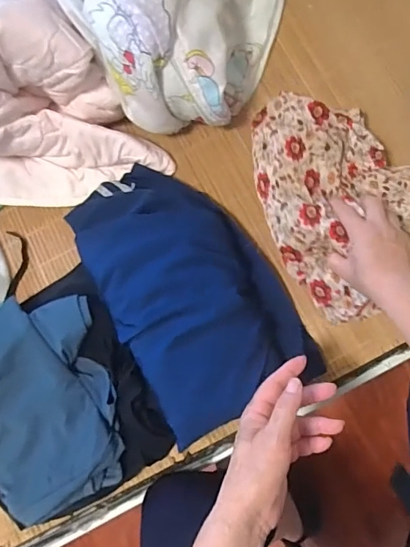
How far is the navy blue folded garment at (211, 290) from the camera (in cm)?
57.5
